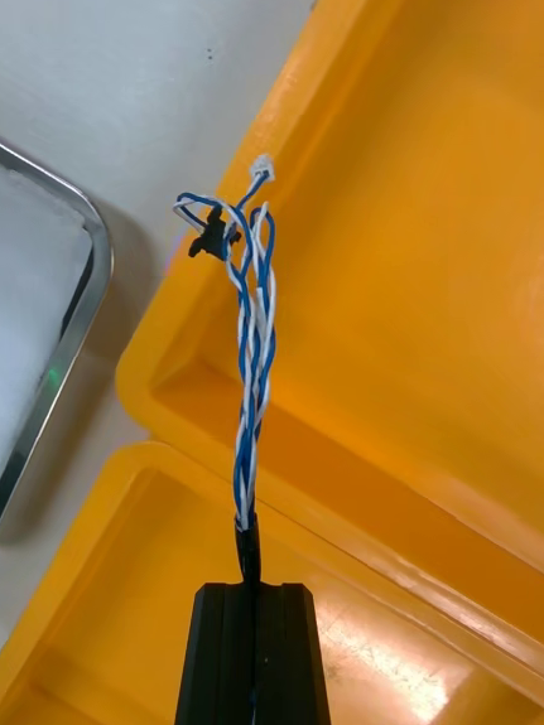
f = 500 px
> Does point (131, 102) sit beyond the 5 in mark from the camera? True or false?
true
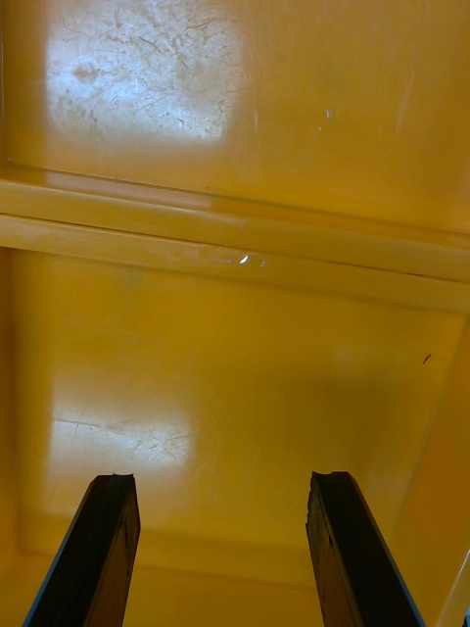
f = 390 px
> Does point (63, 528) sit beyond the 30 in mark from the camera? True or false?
false
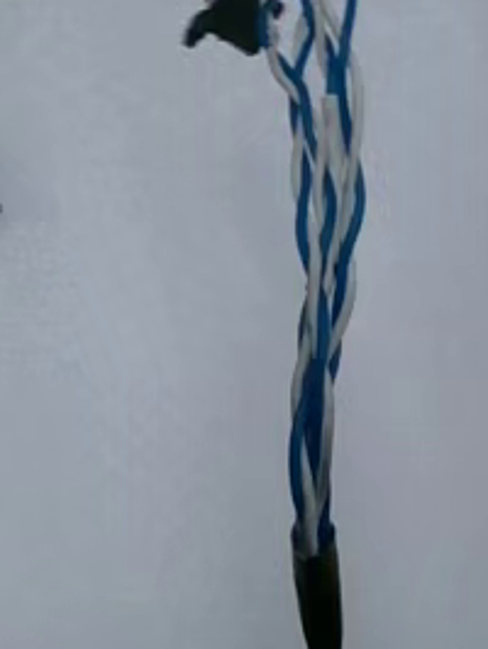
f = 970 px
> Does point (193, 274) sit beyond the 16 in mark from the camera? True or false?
false
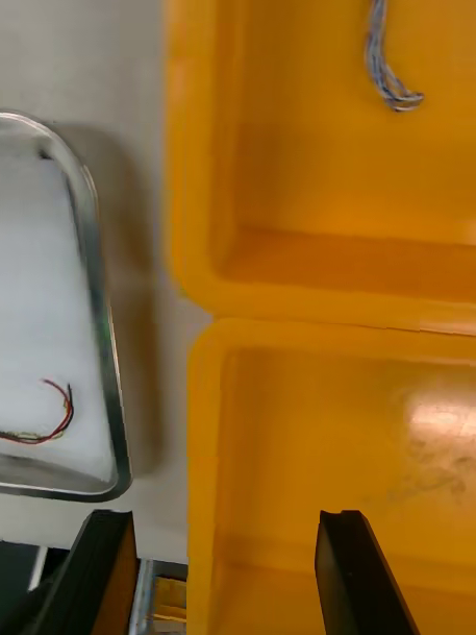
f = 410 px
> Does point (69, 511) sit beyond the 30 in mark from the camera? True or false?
false
